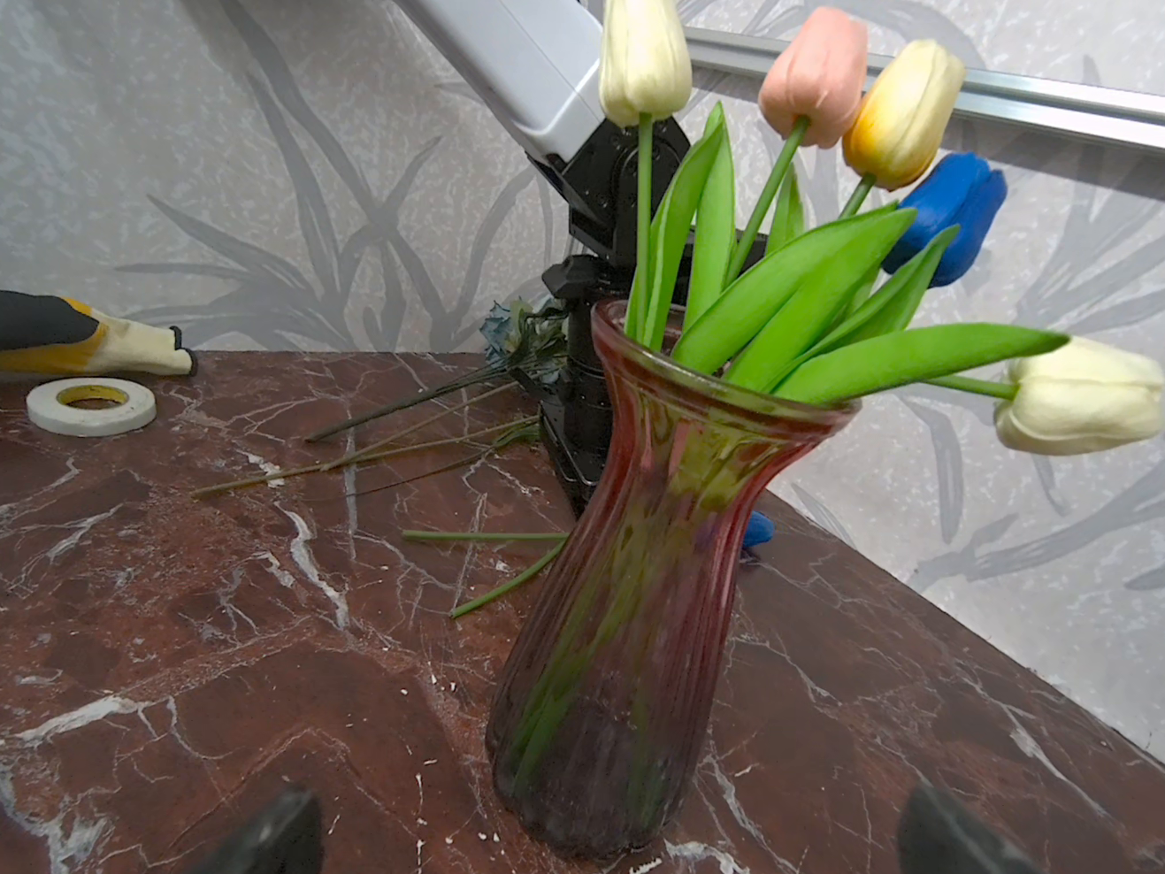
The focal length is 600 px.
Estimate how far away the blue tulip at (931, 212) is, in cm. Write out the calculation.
Actual span ≈ 3.1 cm
Opposite edges: (903, 199), (984, 238)
Apparent span = √((984 − 903)² + (238 − 199)²) = 90 px
Distance = focal length × actual span / apparent span = 600 × 3.1 / 90 = 20.7 cm
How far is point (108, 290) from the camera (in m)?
0.58
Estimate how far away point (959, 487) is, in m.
0.58
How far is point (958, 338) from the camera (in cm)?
15.9
